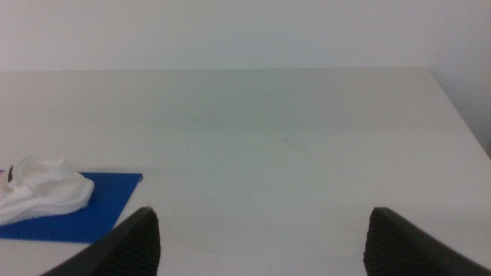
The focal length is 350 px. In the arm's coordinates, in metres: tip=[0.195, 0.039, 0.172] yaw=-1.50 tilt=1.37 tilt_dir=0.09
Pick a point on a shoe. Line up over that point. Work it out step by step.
Shoe: pixel (44, 190)
Going straight down, the gripper lands: below the picture
Offset right in the picture ≈ -0.223 m
Offset up in the picture ≈ 0.186 m
Picture right, in the arm's axes = (cos(yaw), sin(yaw)) = (cos(-1.50), sin(-1.50)) = (0.071, -0.997)
Picture up, in the arm's axes = (-sin(yaw), cos(yaw)) = (0.997, 0.071)
Move = offset right * picture right + offset up * picture up = -0.223 * (0.071, -0.997) + 0.186 * (0.997, 0.071) = (0.170, 0.236) m
Target = tip + move = (0.195, 0.039) + (0.170, 0.236) = (0.365, 0.275) m
Distance to move = sqrt(0.170^2 + 0.236^2) = 0.291 m
Already lined up (within 0.02 m)? 0.291 >= 0.02, so no
